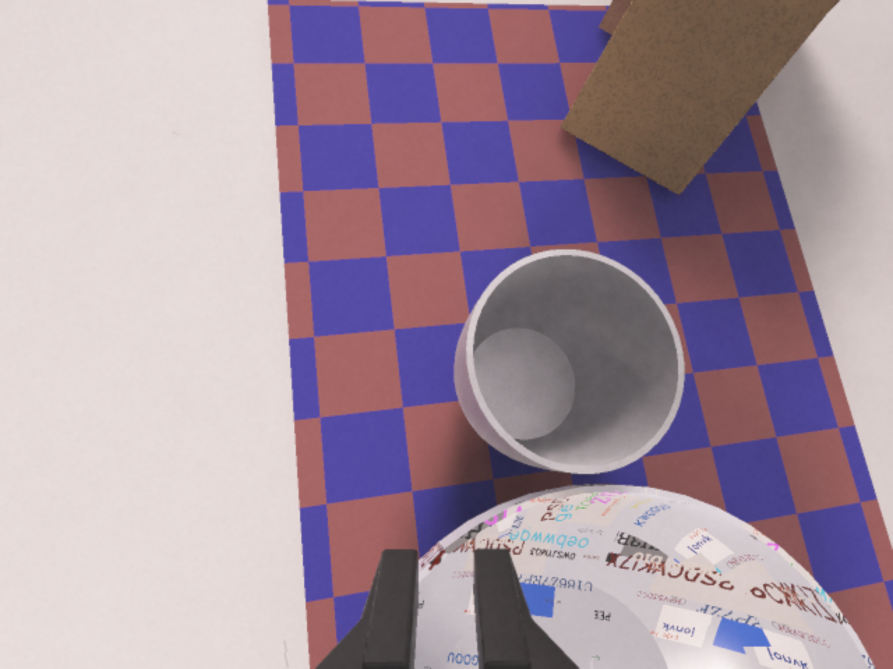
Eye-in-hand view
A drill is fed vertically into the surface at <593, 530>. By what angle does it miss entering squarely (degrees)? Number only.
40

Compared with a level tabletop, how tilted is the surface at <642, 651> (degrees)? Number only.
0

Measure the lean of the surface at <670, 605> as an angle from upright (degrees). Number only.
59

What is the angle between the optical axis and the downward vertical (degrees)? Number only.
16

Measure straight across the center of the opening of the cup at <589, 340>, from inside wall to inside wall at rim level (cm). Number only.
6.9

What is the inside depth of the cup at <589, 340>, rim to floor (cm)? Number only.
6.3

